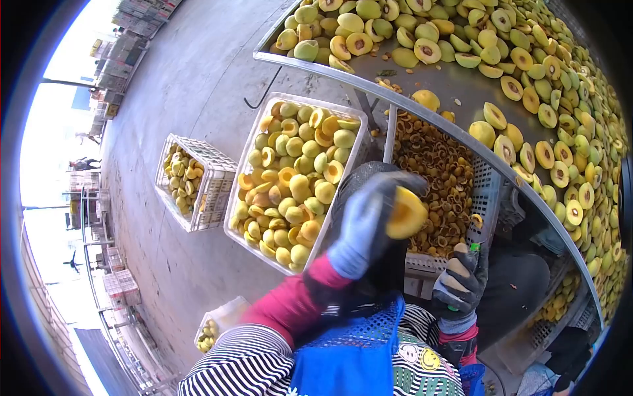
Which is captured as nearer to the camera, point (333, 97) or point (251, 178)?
point (251, 178)

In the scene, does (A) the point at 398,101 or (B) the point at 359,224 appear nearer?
(B) the point at 359,224

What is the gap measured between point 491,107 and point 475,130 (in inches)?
2.99

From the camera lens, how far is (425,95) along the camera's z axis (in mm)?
310

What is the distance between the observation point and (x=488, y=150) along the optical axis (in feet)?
0.845

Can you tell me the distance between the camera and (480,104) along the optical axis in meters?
0.299

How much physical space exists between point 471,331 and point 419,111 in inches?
15.26

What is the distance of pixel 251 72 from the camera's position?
0.930 meters

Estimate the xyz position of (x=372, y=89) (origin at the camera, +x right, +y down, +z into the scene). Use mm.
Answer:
(84, -204, 316)

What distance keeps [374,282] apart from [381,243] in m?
0.096

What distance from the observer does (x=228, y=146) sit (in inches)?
39.91

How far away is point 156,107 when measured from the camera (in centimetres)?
135.5

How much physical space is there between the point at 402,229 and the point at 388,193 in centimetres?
5.6

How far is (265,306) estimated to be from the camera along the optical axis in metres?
0.274

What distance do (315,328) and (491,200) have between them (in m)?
0.537

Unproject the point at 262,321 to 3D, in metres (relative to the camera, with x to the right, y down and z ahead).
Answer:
(-0.100, 0.188, 0.271)

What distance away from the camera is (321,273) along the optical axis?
0.254 meters

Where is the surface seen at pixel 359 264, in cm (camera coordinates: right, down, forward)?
(4.2, 7.5, 23.8)

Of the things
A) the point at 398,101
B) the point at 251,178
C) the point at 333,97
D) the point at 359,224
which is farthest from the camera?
the point at 333,97

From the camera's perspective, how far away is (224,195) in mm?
875

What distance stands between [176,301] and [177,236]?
0.696 metres

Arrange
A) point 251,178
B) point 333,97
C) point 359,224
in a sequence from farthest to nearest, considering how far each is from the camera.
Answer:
1. point 333,97
2. point 251,178
3. point 359,224
